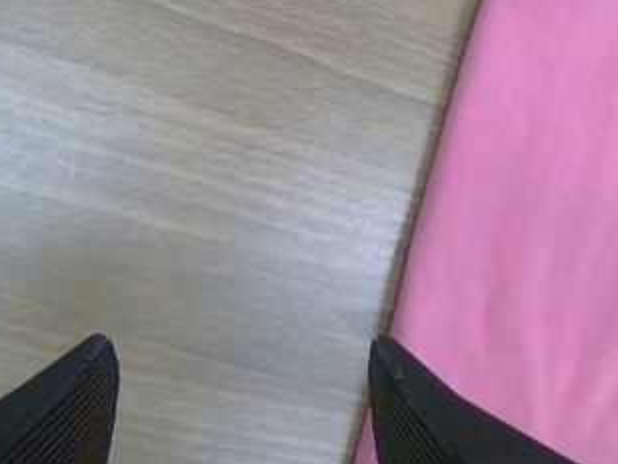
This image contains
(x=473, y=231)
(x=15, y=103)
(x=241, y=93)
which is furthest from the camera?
(x=473, y=231)

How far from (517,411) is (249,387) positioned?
10.0 centimetres

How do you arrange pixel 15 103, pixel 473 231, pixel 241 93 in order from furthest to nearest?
1. pixel 473 231
2. pixel 241 93
3. pixel 15 103

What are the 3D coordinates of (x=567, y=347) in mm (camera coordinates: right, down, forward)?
(94, 42, 290)

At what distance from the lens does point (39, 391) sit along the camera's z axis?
0.365 ft

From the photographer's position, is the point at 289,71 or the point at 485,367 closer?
the point at 289,71

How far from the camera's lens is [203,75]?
250 millimetres

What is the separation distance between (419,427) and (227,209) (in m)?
0.162

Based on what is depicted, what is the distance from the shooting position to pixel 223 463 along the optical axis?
0.253 metres

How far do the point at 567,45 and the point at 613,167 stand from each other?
0.048 metres

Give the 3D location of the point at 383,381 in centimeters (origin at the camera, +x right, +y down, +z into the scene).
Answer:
(1.2, 2.5, 13.1)

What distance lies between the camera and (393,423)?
118mm

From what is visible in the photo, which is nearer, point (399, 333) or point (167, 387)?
point (167, 387)

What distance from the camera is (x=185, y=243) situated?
24.9cm

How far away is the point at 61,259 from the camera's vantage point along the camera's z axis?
0.236 metres

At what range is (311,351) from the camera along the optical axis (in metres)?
0.262

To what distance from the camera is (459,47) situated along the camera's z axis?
0.916ft

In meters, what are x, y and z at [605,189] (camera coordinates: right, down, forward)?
(0.109, -0.016, 0.294)

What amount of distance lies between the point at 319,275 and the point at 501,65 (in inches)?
3.90

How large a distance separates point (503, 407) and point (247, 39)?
0.156m

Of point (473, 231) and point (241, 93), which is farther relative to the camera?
point (473, 231)

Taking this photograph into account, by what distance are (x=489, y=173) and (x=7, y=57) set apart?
0.164 m

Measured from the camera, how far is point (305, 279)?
0.261 metres
